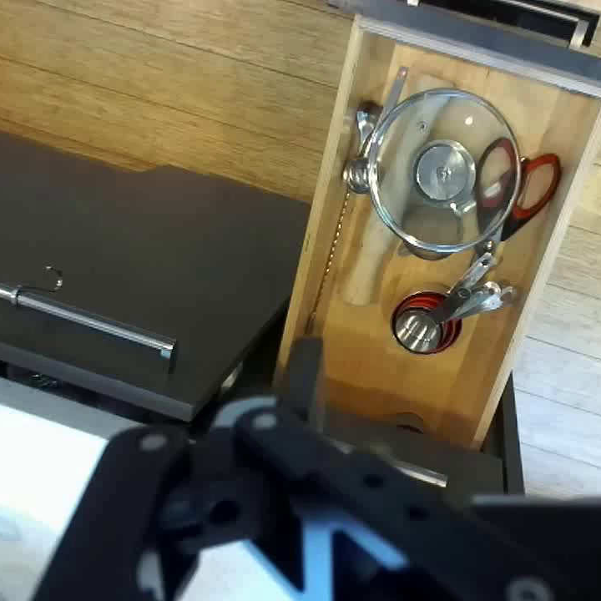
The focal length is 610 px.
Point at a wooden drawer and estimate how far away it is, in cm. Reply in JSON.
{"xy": [553, 88], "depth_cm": 67.3}
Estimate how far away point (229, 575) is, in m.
0.58
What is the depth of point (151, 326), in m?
0.67
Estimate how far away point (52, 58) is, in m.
1.46
